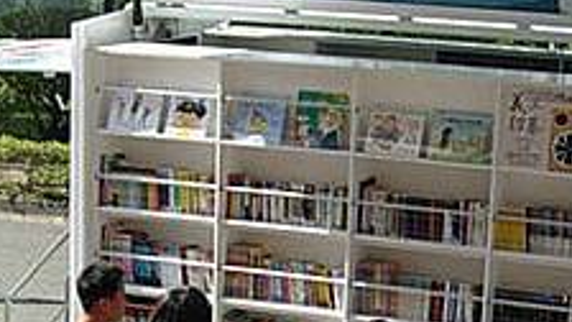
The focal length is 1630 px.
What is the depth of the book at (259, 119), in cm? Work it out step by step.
Edge pixels: (225, 121), (286, 121)
True size ≈ 31.6 cm
Size in the image = 286 − 225 = 61 px
Depth = focal length × true size ÷ size in the image = 1630 × 31.6 ÷ 61 = 844.4 cm
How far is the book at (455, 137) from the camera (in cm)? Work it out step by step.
Edge pixels: (426, 136), (493, 136)
True size ≈ 33.2 cm
Size in the image = 493 − 426 = 67 px
Depth = focal length × true size ÷ size in the image = 1630 × 33.2 ÷ 67 = 807.7 cm
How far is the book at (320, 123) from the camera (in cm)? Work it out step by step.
Edge pixels: (321, 90), (321, 150)
True size ≈ 30.4 cm
Size in the image = 150 − 90 = 60 px
Depth = focal length × true size ÷ size in the image = 1630 × 30.4 ÷ 60 = 825.9 cm
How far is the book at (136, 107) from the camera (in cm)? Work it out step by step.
Edge pixels: (107, 109), (166, 109)
True size ≈ 31.5 cm
Size in the image = 166 − 107 = 59 px
Depth = focal length × true size ÷ size in the image = 1630 × 31.5 ÷ 59 = 870.3 cm
